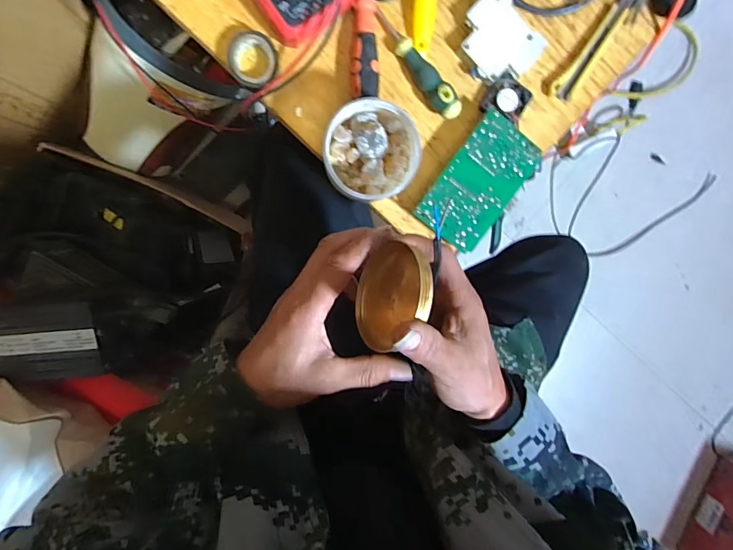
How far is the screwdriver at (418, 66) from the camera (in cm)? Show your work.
Edge pixels: (376, 14), (461, 110)
Real span parallel to the image plane ~ 12.1 cm
Span in the image = sqrt((461 - 376)**2 + (110 - 14)**2) = 128 px
Focal length ~ 410 px
Distance from the camera = focal length * real span / span in the image = 410 * 12.1 / 128 = 38.8 cm
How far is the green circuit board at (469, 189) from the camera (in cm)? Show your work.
Edge pixels: (520, 131), (442, 236)
Real span parallel to the image plane ~ 12.9 cm
Span in the image = sqrt((520 - 442)**2 + (236 - 131)**2) = 131 px
Distance from the camera = focal length * real span / span in the image = 410 * 12.9 / 131 = 40.4 cm
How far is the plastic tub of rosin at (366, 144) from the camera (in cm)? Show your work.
Edge pixels: (371, 97), (371, 203)
Real span parallel to the image plane ~ 9.7 cm
Span in the image = 203 - 97 = 106 px
Distance from the camera = focal length * real span / span in the image = 410 * 9.7 / 106 = 37.5 cm
